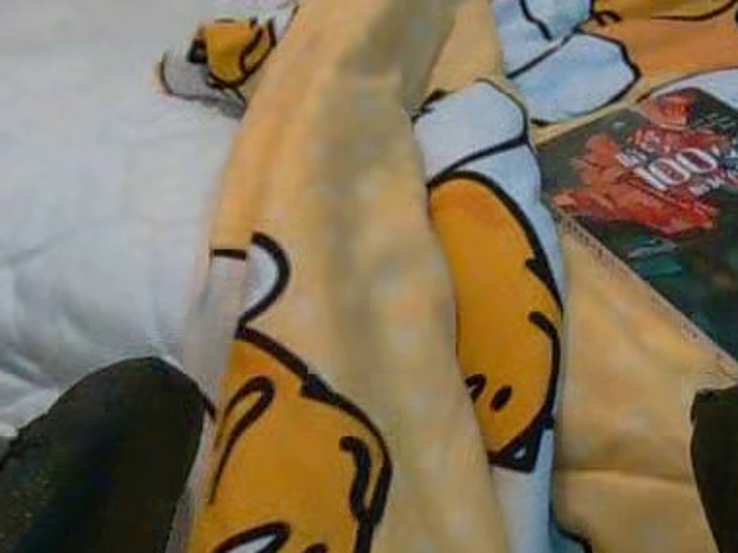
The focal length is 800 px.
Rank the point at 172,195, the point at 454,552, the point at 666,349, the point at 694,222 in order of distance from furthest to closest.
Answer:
the point at 172,195 > the point at 694,222 > the point at 666,349 > the point at 454,552

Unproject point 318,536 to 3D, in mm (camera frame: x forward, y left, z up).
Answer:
(266, 17, -89)

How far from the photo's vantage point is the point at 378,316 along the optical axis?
0.332 meters

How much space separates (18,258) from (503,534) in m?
0.388

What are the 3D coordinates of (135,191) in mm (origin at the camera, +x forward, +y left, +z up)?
(545, 158, 56)

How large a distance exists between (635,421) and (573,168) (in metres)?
0.194

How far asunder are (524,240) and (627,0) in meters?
0.401

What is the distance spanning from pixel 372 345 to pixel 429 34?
256 millimetres

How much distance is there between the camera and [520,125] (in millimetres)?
432

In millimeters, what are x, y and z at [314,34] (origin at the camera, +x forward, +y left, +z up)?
(473, 32, 139)

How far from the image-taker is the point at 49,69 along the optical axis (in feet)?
2.455

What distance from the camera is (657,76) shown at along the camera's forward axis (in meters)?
0.569

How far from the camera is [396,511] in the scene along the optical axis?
27.6 cm

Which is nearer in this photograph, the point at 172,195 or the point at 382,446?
the point at 382,446

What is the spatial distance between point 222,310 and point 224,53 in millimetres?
267

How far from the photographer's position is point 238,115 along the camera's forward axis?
611 millimetres

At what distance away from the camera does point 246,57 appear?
0.577 meters

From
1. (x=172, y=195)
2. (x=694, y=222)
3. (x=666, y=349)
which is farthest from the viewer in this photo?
(x=172, y=195)

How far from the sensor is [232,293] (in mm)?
390

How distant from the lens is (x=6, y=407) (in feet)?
1.729

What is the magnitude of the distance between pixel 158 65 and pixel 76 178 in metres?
0.140

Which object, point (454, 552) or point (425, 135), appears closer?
point (454, 552)

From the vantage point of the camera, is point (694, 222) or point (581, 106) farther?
point (581, 106)
